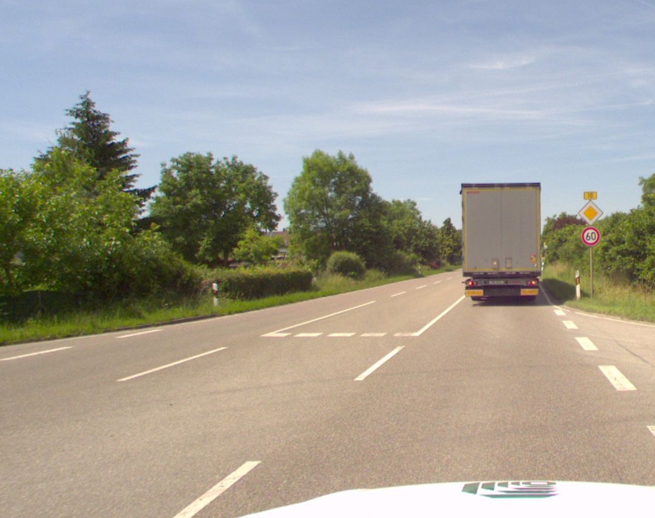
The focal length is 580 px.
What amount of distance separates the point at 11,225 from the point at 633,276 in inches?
897

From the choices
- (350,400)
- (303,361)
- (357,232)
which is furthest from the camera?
(357,232)

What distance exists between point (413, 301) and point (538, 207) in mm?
6114

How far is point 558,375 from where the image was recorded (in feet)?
22.9

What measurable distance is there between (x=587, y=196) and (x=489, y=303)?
193 inches

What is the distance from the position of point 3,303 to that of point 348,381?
13030 mm

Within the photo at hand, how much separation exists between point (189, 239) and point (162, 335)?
58475 millimetres

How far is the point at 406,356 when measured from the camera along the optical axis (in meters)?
9.19

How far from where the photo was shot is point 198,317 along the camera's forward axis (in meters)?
19.4

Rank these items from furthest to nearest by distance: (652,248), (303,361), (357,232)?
(357,232)
(652,248)
(303,361)

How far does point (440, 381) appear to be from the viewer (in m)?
7.19

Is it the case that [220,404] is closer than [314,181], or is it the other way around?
[220,404]

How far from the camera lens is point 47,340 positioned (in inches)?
644

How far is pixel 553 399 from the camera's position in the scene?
583 centimetres

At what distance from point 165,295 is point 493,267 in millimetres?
11563

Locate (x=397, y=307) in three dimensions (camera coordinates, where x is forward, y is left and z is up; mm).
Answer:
(18766, -2326, -1559)

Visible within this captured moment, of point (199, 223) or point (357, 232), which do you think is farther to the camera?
point (199, 223)

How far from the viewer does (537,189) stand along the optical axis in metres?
17.1

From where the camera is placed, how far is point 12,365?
11403 mm

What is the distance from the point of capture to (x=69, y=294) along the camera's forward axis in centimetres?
1987

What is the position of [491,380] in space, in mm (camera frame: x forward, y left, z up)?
(6998, -2050, -1515)

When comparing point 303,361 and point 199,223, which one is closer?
point 303,361

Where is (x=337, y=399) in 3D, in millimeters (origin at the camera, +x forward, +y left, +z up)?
(6736, -168, -1552)
